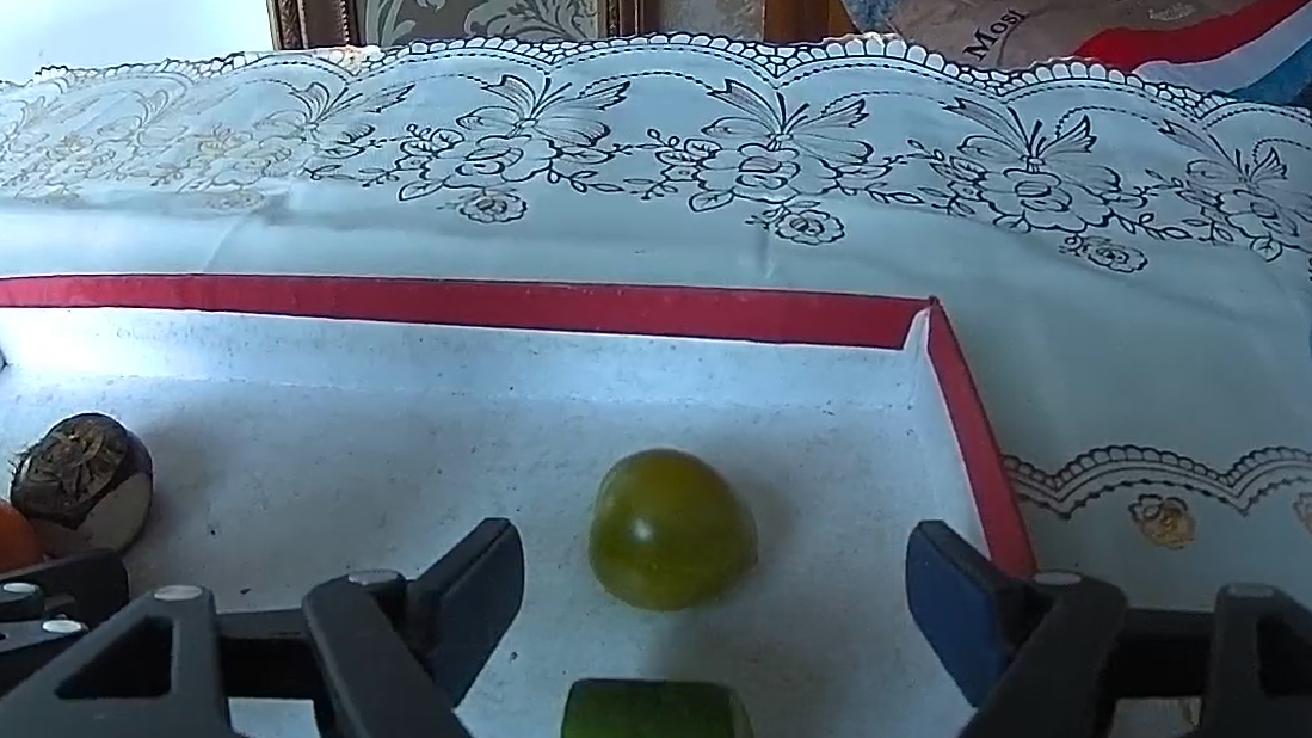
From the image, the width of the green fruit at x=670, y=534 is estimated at 3.3 centimetres.
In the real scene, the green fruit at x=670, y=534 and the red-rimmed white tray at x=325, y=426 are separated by 11.4 centimetres, point to point.
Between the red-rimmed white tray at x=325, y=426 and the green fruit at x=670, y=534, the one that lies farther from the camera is the red-rimmed white tray.
